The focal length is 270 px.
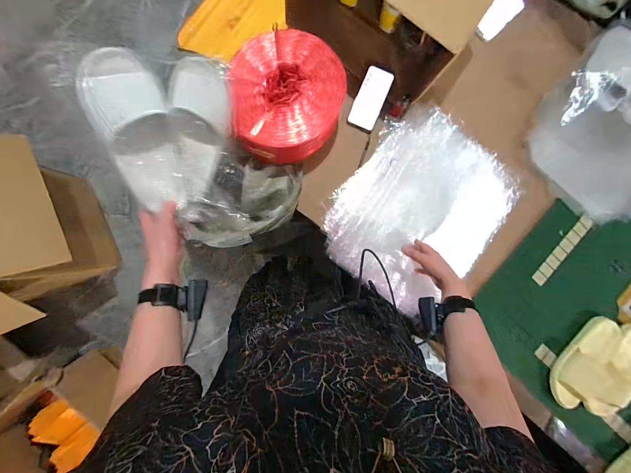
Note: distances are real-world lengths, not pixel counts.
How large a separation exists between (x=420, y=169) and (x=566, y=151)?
1.636ft

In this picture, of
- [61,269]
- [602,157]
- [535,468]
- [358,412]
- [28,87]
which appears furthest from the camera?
[28,87]

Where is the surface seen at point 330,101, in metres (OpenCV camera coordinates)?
(0.035, -0.320, 0.641)

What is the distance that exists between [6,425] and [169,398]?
1.49 metres

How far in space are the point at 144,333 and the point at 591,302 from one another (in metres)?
1.21

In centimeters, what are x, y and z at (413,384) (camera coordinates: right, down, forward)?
(9.5, 14.3, 26.3)

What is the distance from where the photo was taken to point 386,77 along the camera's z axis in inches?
29.04

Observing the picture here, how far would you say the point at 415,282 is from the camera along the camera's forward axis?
0.72 meters

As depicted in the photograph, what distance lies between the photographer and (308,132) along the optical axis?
0.67 meters

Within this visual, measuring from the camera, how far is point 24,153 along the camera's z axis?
0.88m

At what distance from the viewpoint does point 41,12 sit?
132.0 centimetres

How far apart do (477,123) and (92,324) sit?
188.9 centimetres

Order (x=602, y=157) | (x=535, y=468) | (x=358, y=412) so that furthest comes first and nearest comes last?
(x=602, y=157) → (x=535, y=468) → (x=358, y=412)

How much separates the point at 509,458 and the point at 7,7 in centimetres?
233.0

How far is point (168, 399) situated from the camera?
0.25 m

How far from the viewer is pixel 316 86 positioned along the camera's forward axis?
622 millimetres

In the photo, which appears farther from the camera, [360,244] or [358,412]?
[360,244]

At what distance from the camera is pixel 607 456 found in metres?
0.81

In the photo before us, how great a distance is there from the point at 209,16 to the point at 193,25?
58mm

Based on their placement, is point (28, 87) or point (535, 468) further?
point (28, 87)

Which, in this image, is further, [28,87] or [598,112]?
[28,87]

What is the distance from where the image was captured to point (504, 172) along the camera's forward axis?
74.6cm

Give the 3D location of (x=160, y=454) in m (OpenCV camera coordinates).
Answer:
(-0.099, 0.140, 0.173)
